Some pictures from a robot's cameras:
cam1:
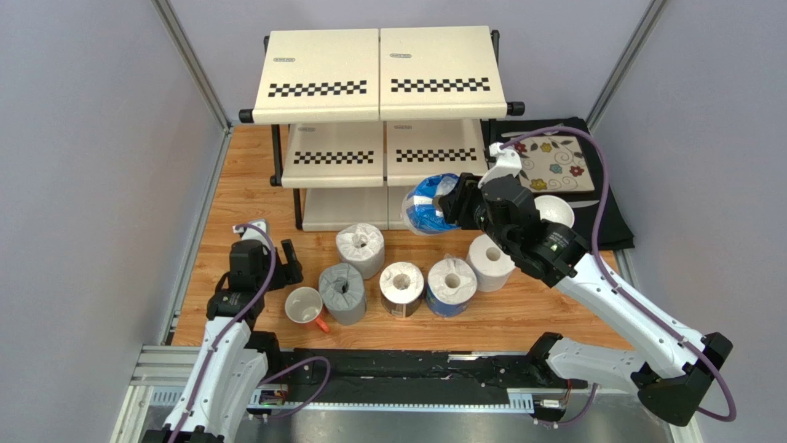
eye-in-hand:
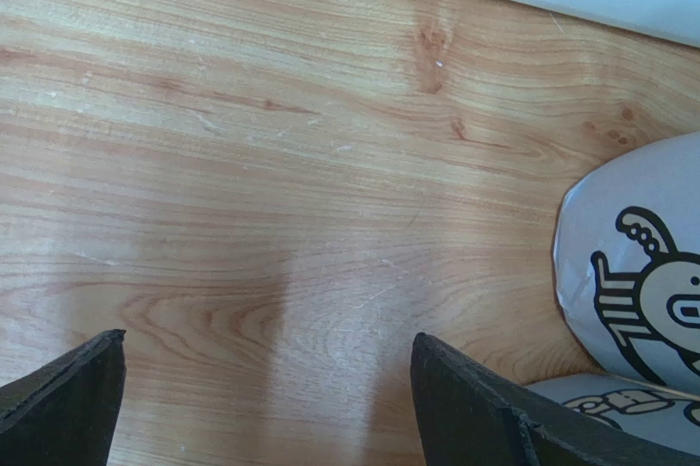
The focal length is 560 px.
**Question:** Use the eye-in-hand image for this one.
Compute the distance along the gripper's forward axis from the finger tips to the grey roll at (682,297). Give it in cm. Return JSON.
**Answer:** {"value_cm": 2.6}

